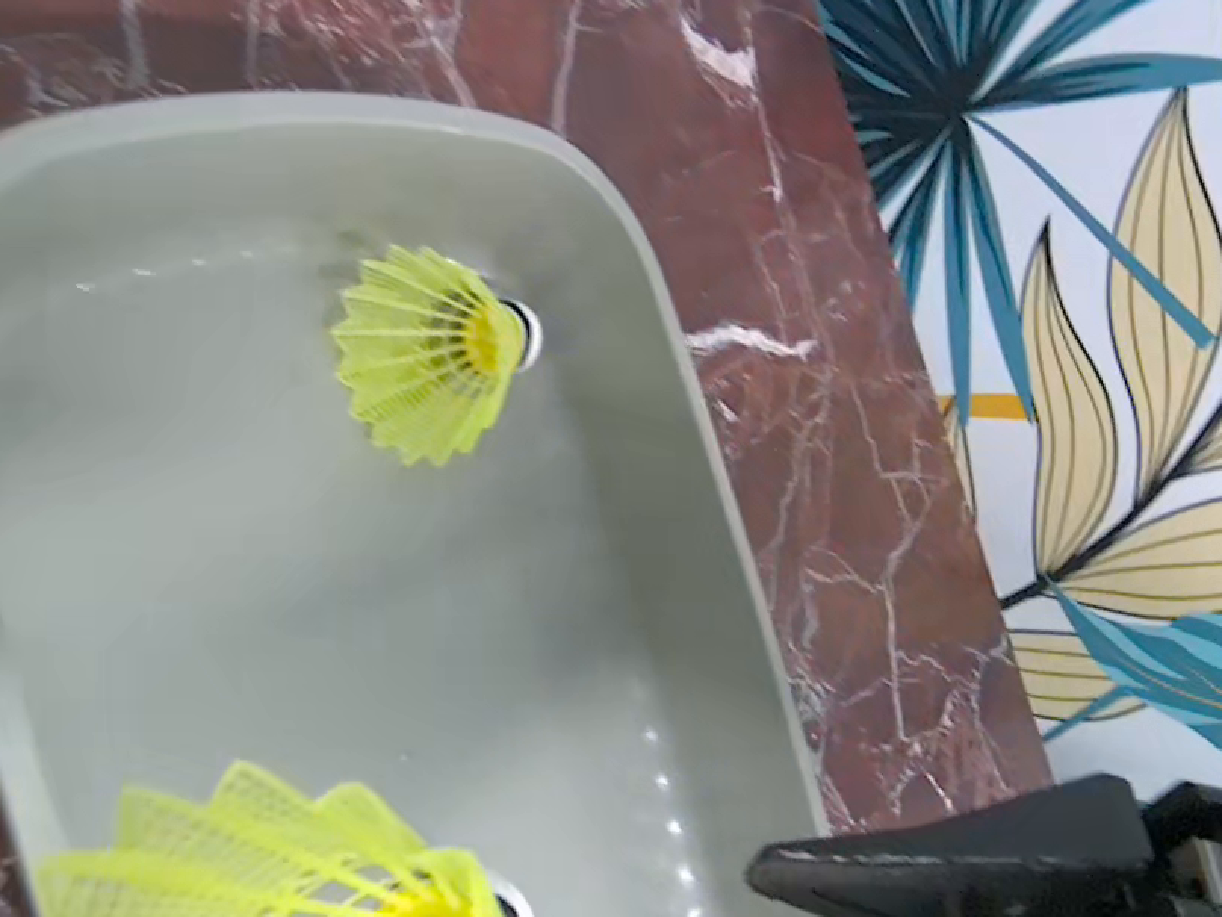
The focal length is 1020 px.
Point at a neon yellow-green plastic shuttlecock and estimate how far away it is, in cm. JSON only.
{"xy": [434, 342], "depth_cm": 34.3}
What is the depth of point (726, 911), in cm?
40.9
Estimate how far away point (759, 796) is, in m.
0.391
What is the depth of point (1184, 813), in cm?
22.2
